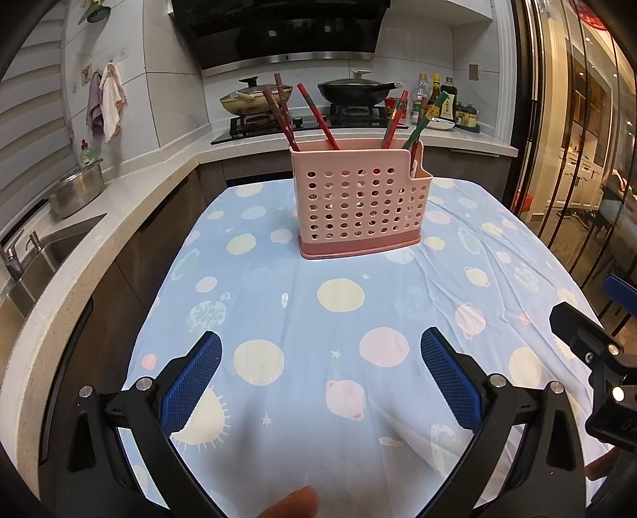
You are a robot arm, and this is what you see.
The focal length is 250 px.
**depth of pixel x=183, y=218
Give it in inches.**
Roughly 25.4 in

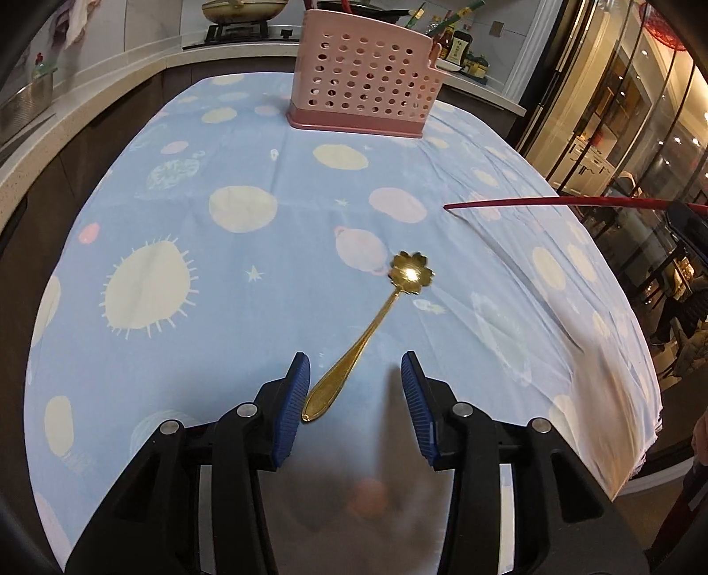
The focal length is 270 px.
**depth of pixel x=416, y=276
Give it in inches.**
Roughly 6.7 in

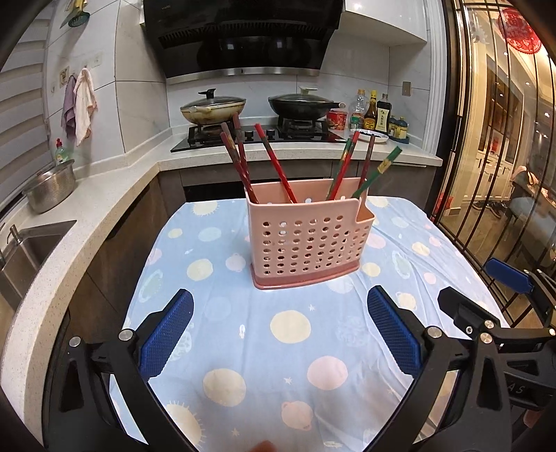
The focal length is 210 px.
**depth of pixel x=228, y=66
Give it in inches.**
Roughly 35.8 in

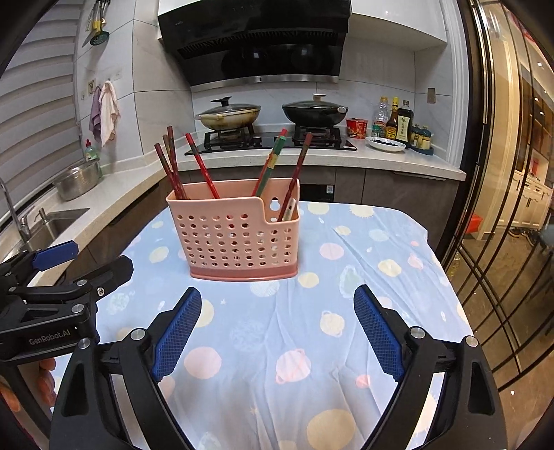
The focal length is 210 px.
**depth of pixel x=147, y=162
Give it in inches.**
Roughly 31.4 in

